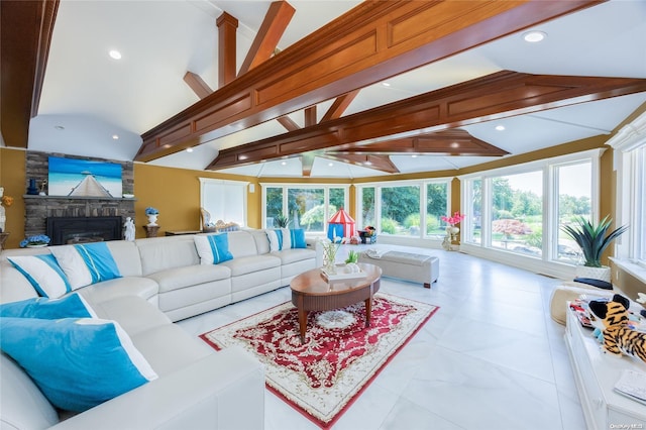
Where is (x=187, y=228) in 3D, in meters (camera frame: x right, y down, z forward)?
(-3.64, 0.36, 7.08)

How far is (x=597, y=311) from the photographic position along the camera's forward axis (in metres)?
2.04

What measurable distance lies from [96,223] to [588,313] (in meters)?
7.61

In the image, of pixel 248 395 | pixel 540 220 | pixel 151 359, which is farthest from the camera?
pixel 540 220

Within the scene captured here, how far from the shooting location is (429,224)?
8055 millimetres

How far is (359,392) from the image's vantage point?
188 cm

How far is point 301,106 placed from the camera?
248 cm

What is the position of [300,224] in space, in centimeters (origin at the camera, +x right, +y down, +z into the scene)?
(-81, 34, 945)

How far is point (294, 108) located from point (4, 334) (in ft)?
7.58

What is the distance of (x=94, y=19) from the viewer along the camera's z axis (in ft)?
9.20

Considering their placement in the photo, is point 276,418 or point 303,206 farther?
point 303,206

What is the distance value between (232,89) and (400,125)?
2.00 m

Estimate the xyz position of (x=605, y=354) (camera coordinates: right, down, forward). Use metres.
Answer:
(1.79, 0.89, 1.68)

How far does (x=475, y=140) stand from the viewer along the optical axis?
4.79m

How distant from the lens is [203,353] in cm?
158

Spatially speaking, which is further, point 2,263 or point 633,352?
point 2,263

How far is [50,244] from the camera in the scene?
16.3 ft

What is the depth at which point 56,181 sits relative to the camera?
16.5 feet

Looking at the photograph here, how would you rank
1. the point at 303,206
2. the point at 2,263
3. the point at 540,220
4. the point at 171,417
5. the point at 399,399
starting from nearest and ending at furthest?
the point at 171,417, the point at 399,399, the point at 2,263, the point at 540,220, the point at 303,206

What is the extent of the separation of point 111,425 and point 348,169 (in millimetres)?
8381

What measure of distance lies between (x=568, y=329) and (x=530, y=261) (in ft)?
10.4

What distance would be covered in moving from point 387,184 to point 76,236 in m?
8.00

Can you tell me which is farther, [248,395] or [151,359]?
[151,359]
